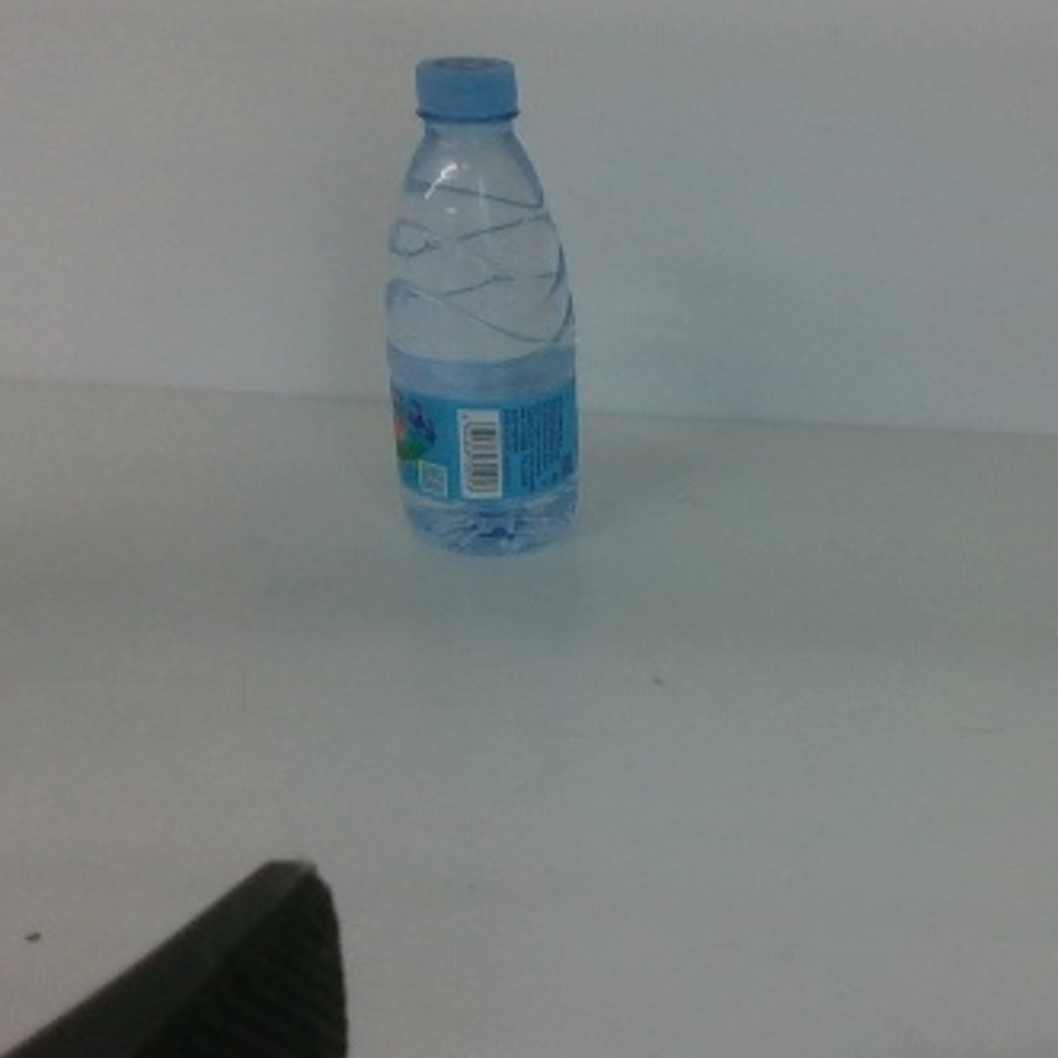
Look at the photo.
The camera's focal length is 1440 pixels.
To grasp the bottle at (481, 314), what opening width is needed? Tell me briefly. About 2.5 inches.
The bottle at (481, 314) is how far from the camera? Tell me briefly. 19.0 inches from the camera.
how long is the thing, the bottle at (481, 314)
Tell me briefly. 6.6 inches or so.
